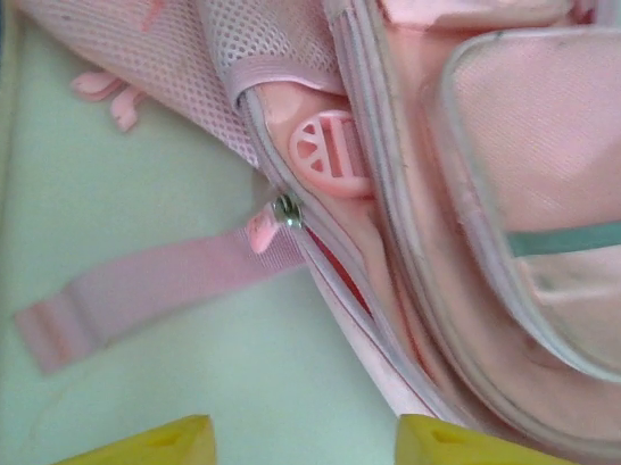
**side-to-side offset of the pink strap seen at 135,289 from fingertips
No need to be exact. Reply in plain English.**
7 centimeters left, roughly.

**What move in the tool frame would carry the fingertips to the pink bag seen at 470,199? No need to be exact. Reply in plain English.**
The gripper should go 6 centimeters right, 3 centimeters up and 8 centimeters forward.

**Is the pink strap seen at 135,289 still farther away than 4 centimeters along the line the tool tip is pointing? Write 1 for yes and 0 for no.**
1

